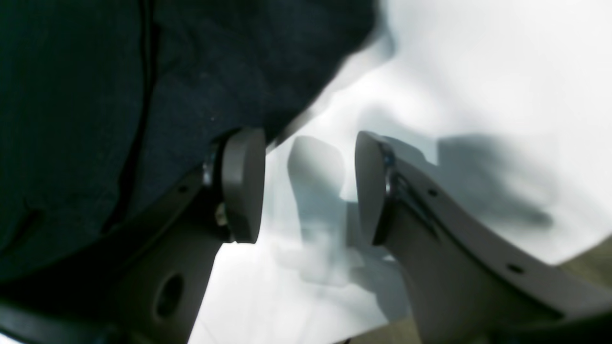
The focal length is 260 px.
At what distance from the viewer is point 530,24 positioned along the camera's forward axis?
11.7 centimetres

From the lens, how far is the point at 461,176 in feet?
0.452

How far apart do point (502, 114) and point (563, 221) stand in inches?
2.44

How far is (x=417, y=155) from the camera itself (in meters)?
0.142

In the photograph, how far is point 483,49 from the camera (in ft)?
0.407

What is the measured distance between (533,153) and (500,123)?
2.1cm

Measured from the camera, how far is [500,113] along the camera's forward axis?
5.02 inches

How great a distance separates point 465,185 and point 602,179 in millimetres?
58

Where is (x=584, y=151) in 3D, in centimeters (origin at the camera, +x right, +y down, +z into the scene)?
(13.0, -1.0, 12.0)

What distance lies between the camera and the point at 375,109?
0.143 metres

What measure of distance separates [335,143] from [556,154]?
0.106 meters

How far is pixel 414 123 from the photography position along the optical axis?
13.9 centimetres

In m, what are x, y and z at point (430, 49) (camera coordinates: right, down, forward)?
(0.062, -0.061, 0.130)

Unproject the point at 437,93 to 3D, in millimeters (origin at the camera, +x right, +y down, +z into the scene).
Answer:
(67, -40, 133)

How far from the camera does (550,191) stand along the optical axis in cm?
12.8

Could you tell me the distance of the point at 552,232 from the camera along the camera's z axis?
131 millimetres

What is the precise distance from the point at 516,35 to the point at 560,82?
0.029 m

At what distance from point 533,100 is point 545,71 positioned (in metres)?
0.013
